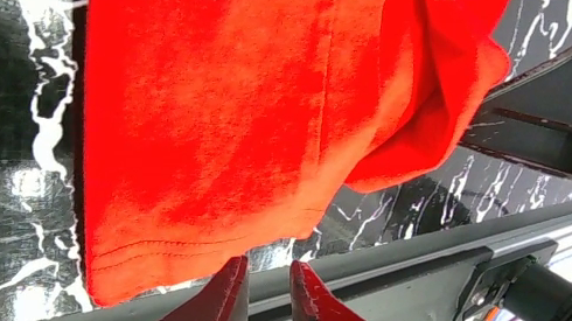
end effector tip to the red cloth seen at (271, 65) distance - 3 inches.
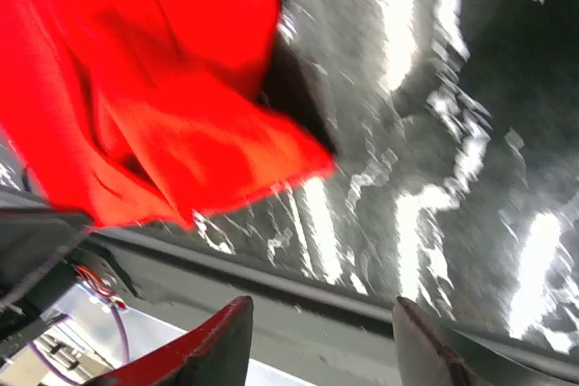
end effector tip to the red cloth seen at (122, 97) distance - 4 inches.
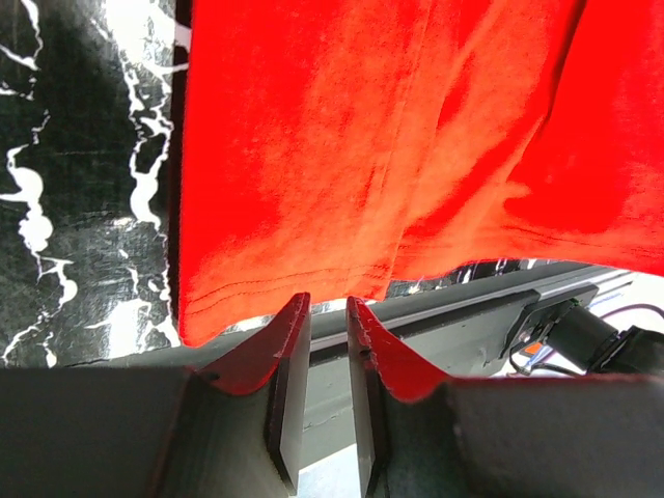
end effector tip to the red cloth seen at (375, 142) distance - 3 inches.
